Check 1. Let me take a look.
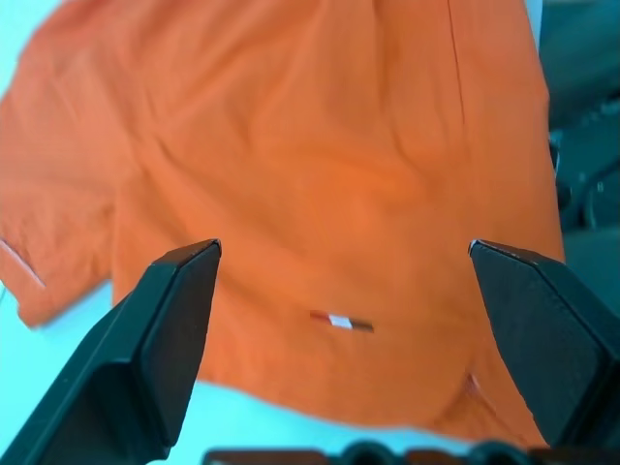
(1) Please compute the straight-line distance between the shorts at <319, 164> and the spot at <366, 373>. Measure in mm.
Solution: 118
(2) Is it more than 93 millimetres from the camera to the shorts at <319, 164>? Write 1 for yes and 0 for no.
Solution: 1
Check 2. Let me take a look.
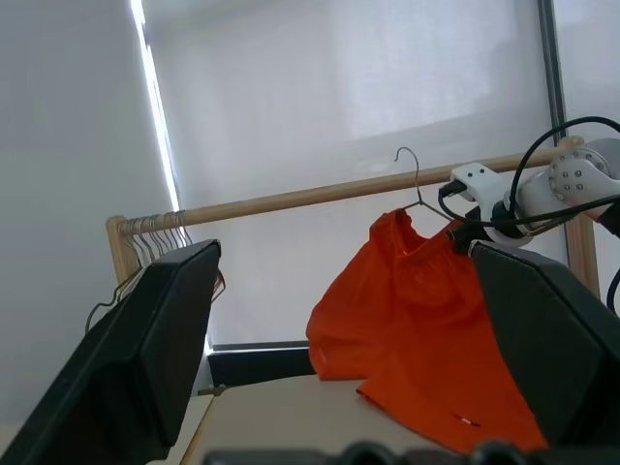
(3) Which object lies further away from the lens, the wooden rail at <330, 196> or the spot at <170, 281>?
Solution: wooden rail at <330, 196>
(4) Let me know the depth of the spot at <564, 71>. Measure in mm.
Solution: 1078
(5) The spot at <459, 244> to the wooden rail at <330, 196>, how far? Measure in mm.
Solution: 235
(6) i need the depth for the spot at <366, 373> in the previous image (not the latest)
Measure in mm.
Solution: 182
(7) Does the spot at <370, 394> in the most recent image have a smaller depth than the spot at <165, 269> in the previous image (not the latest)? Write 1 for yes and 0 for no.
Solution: 0
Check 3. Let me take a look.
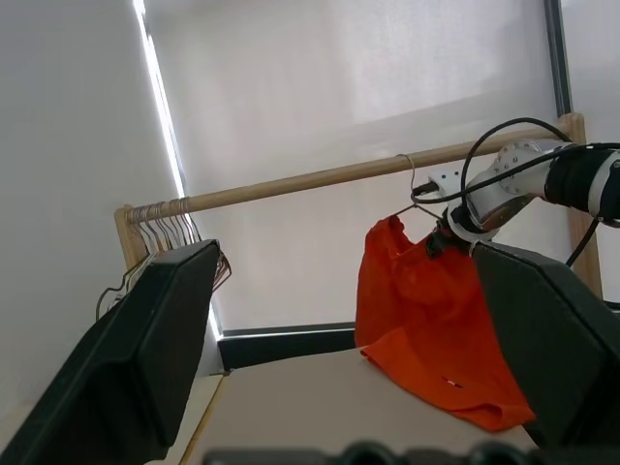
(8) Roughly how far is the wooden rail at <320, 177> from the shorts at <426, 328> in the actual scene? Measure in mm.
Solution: 309
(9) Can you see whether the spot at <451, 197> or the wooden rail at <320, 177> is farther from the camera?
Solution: wooden rail at <320, 177>
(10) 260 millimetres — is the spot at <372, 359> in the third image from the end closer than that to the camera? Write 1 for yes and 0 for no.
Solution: 1
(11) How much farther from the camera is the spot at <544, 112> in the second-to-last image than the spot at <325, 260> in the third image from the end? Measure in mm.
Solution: 911
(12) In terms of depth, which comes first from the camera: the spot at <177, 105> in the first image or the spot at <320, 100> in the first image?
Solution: spot at <320, 100> in the first image
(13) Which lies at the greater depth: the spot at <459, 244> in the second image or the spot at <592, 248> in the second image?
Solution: spot at <592, 248> in the second image
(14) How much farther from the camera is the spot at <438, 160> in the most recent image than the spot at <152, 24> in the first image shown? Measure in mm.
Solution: 250
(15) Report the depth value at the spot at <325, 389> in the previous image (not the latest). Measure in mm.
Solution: 579
